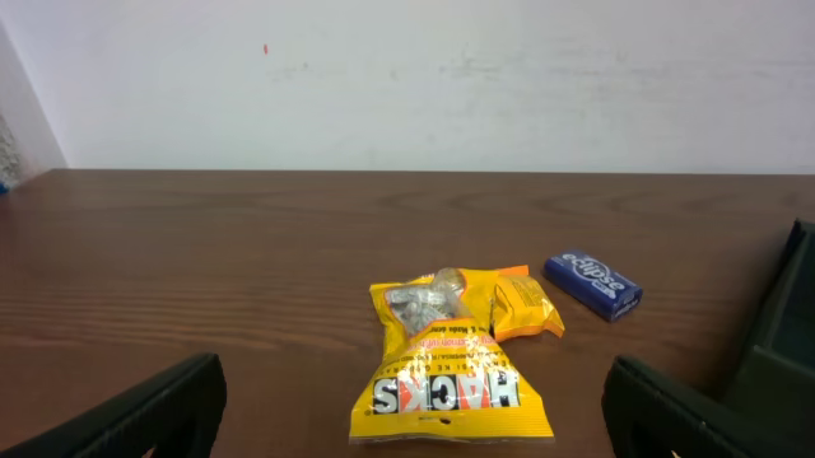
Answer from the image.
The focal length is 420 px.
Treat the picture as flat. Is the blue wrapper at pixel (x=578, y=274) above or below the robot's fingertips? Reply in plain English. The blue wrapper at pixel (x=578, y=274) appears above the robot's fingertips in the picture.
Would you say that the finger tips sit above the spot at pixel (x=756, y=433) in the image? Yes.
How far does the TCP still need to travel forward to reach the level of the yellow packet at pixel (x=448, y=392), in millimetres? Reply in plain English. The gripper's remaining advance to be level with the yellow packet at pixel (x=448, y=392) is 106mm.
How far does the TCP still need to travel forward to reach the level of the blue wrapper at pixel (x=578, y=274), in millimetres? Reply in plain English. The gripper's remaining advance to be level with the blue wrapper at pixel (x=578, y=274) is 235mm.
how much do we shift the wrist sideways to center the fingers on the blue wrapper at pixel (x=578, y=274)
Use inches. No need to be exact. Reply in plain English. The lateral move that lines the hand up with the blue wrapper at pixel (x=578, y=274) is 6in right.
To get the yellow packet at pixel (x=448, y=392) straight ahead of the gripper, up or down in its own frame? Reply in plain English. In the gripper's frame, pointing straight at the yellow packet at pixel (x=448, y=392) requires the gripper to move down.
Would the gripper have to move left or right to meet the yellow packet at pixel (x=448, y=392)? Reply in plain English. In the photo, the yellow packet at pixel (x=448, y=392) is found to the right of the gripper.
